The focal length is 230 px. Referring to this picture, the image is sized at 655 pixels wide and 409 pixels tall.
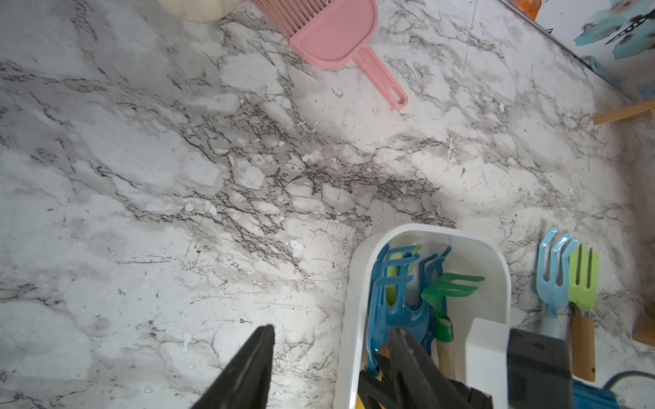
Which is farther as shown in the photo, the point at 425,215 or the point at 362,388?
the point at 425,215

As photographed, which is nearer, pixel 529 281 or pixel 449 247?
pixel 449 247

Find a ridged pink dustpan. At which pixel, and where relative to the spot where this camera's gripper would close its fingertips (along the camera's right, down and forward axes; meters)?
(333, 38), offset (0.004, -0.223, 0.155)

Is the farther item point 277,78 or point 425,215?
point 425,215

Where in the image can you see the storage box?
[349, 301]

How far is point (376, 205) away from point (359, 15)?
0.667 ft

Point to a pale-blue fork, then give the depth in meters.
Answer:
(553, 269), 0.339 meters

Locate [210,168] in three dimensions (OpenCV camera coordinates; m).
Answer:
(-0.111, -0.035, 0.214)

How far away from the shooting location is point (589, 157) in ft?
1.262

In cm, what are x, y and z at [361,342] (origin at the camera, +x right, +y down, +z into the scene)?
(2.7, 10.6, 19.2)

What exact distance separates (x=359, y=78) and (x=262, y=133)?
128 mm

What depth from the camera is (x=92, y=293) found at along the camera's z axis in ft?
0.607

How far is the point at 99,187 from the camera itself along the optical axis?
18.9cm

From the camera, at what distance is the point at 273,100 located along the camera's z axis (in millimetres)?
234

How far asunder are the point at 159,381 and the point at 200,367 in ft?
0.104

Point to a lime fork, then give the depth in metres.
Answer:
[585, 280], 0.358 metres

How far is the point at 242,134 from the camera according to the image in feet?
0.733

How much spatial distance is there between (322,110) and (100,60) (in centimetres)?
19.5

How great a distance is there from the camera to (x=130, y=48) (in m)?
0.199

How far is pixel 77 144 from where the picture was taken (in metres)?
0.186

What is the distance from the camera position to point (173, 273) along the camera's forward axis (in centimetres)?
20.2

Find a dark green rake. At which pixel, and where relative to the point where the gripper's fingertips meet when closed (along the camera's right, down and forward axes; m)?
[450,286], offset (0.125, 0.025, 0.142)
